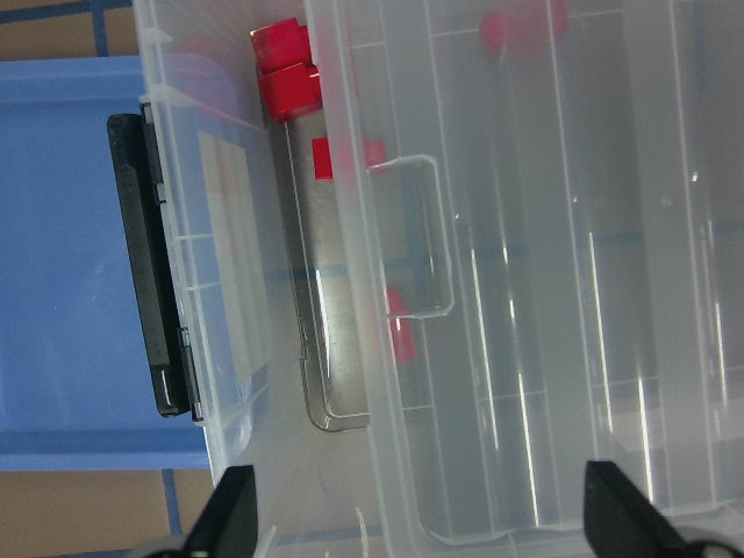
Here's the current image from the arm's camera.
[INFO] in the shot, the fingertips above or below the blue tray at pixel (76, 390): below
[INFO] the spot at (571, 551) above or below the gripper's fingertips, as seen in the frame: below
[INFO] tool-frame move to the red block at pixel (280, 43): 0.084 metres left, 0.205 metres up, 0.262 metres forward
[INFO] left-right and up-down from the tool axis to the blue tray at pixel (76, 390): 0.276 metres left, 0.072 metres down
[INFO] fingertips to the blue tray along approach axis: 0.301 metres
